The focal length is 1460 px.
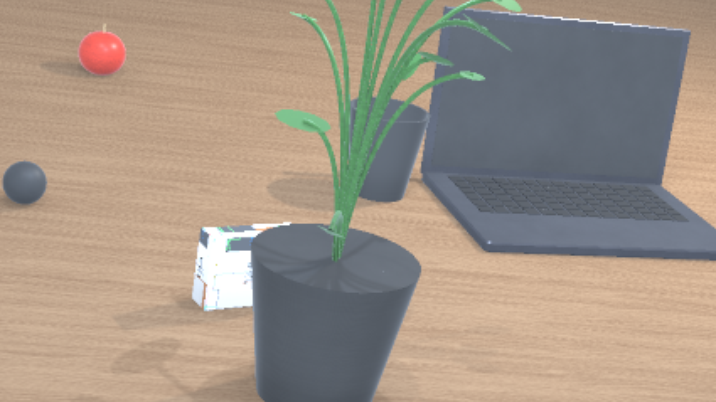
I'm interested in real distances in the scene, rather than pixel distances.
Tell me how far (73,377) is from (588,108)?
82.8 centimetres

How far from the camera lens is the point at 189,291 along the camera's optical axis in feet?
4.337

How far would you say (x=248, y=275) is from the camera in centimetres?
129.8

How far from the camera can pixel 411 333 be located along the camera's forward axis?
4.305ft

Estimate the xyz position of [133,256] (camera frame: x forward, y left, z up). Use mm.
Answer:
(1377, 210, -52)

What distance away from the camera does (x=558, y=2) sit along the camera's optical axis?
286.1cm

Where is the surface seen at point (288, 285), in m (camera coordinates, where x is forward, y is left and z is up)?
(1.083, 0.051, -0.062)

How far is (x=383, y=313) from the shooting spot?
3.602ft

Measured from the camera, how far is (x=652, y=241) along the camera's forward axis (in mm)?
1611

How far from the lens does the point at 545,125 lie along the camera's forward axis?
5.711ft

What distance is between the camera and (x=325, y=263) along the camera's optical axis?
3.673 ft

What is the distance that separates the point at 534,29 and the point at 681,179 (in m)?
0.332

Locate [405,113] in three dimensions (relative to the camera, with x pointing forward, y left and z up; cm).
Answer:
(166.0, -5.3, 9.9)

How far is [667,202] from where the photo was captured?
1.749 meters

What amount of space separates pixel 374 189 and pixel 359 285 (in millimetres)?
534
